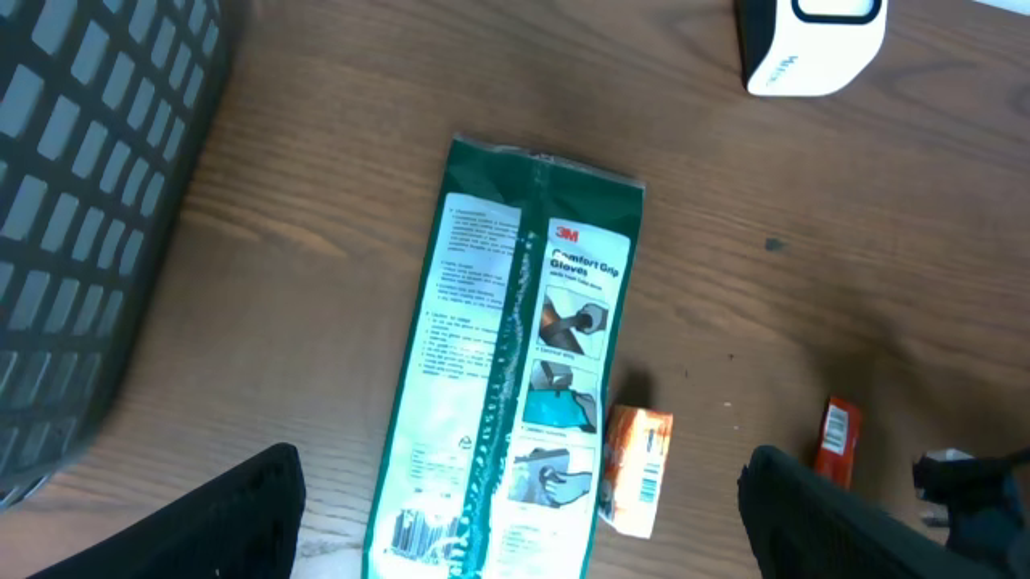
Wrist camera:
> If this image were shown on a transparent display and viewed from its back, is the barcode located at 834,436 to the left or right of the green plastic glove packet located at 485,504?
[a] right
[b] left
b
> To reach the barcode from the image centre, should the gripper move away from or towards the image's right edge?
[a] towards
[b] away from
a
